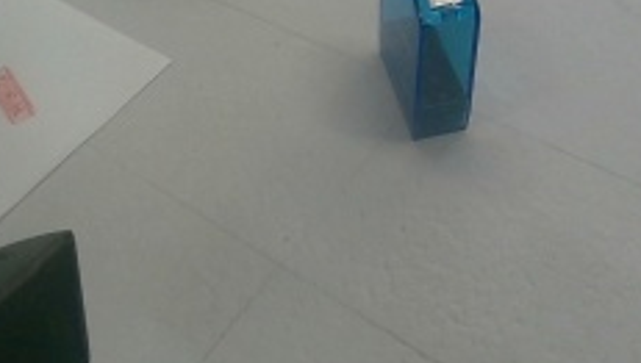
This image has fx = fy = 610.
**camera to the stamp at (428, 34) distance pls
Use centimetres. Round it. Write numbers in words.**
Nineteen centimetres.

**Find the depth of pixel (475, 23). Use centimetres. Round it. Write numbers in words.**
Nineteen centimetres.

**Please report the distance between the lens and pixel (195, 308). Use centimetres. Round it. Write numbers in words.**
Nineteen centimetres.

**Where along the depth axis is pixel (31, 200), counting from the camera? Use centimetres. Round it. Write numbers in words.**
Twenty-two centimetres.

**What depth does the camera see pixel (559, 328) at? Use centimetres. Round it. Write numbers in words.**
Eighteen centimetres.

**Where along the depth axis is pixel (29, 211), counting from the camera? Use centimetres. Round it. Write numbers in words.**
Twenty-two centimetres.

